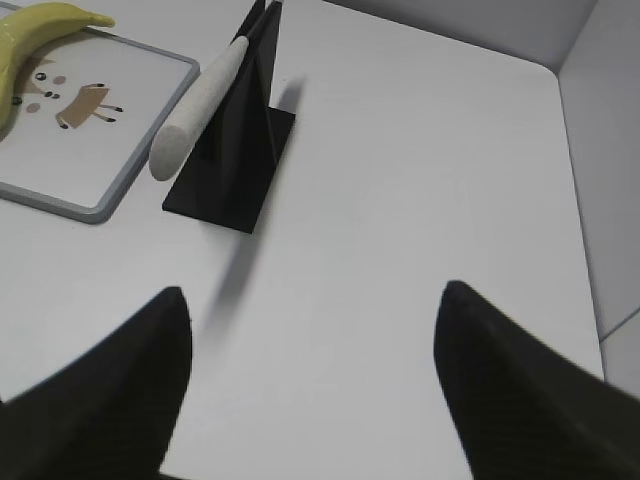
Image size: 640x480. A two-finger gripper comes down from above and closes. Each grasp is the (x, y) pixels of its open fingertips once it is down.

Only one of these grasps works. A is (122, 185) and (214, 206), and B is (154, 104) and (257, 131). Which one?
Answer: B

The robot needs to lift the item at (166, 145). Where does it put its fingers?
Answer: [[177, 91], [258, 110]]

